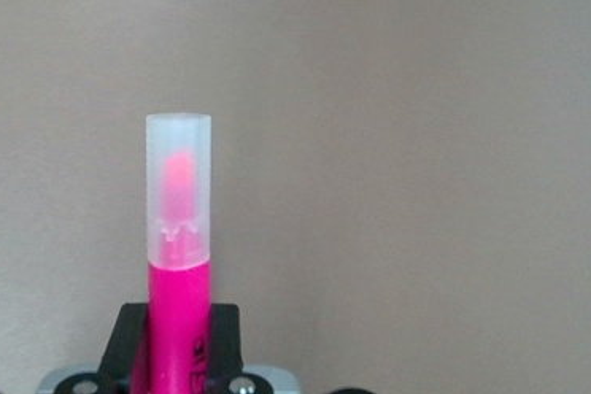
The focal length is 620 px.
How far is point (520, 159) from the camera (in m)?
0.398
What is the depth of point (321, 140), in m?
0.376
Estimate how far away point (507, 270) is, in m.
0.359
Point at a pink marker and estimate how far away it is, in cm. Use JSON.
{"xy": [177, 137], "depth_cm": 15.1}
